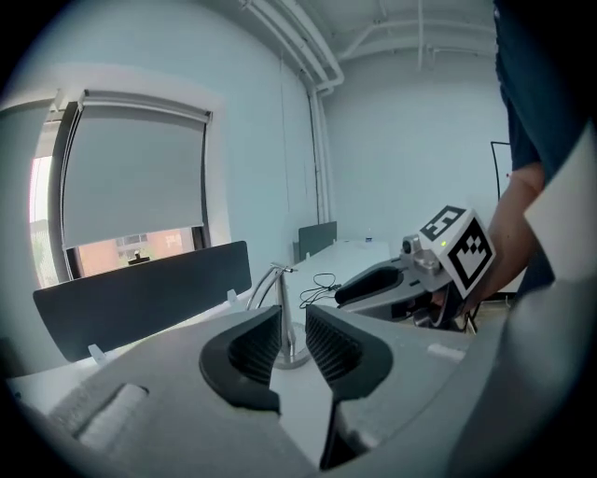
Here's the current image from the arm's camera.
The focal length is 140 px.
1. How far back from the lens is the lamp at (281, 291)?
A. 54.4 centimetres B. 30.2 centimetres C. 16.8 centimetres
B
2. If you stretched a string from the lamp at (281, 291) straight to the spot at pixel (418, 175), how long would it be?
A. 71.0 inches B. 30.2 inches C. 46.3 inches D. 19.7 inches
A
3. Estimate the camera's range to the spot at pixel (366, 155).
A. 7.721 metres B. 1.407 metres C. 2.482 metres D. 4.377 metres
B
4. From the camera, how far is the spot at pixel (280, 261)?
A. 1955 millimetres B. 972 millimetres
B
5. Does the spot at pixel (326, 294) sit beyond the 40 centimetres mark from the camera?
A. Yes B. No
A
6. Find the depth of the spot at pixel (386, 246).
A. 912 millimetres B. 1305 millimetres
B
